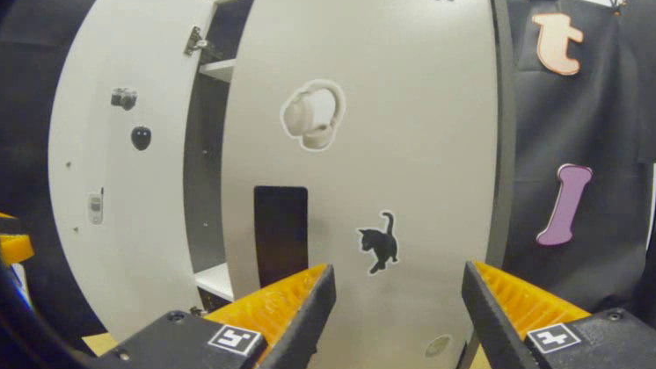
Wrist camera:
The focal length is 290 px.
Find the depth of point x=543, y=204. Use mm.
660 mm.
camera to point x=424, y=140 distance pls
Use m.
0.234 m.
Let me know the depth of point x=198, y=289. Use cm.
50.5 cm.
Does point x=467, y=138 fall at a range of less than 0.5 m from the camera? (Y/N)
Y.
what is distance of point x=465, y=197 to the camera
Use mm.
244 mm.
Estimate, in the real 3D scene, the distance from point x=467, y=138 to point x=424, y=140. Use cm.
4.6 cm.
